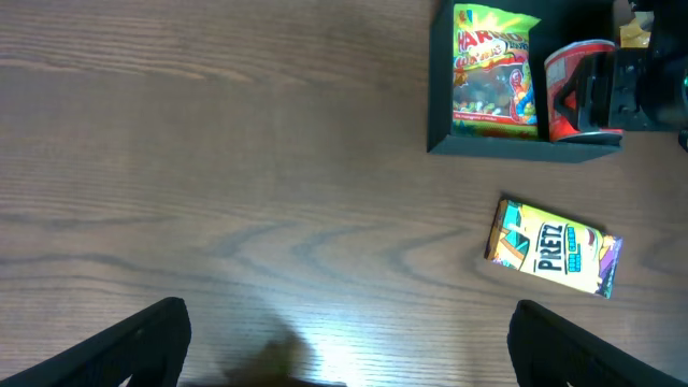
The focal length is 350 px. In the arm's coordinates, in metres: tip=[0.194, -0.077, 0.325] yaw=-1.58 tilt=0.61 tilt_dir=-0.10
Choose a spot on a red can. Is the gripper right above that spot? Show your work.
Red can: at (562, 60)
Going straight down, the gripper lands at: (327, 262)
Offset right in the picture ≈ 0.251 m
Offset up in the picture ≈ 0.224 m
Picture right, in the arm's axes = (cos(yaw), sin(yaw)) = (cos(-1.58), sin(-1.58)) = (-0.009, -1.000)
Picture up, in the arm's axes = (-sin(yaw), cos(yaw)) = (1.000, -0.009)
Move = offset right * picture right + offset up * picture up = 0.251 * (-0.009, -1.000) + 0.224 * (1.000, -0.009) = (0.222, -0.253) m
Target = tip + move = (0.194, -0.077) + (0.222, -0.253) = (0.416, -0.330) m
Length of the move = sqrt(0.222^2 + (-0.253)^2) = 0.337 m
Lined up (within 0.02 m)? 0.337 >= 0.02, so no
